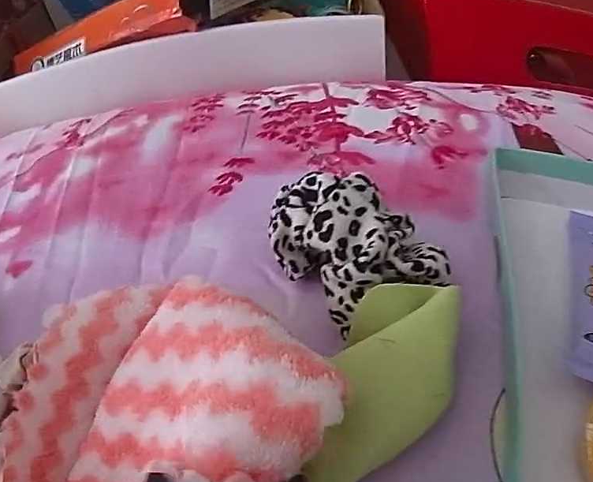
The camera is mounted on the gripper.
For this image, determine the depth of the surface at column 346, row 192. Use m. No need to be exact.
0.19
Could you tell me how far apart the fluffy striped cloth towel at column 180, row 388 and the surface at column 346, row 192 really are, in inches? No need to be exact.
4
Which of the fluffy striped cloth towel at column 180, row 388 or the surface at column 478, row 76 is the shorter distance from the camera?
fluffy striped cloth towel at column 180, row 388
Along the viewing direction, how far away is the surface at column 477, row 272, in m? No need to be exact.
0.21
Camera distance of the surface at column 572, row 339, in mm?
162
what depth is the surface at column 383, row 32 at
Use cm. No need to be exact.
33
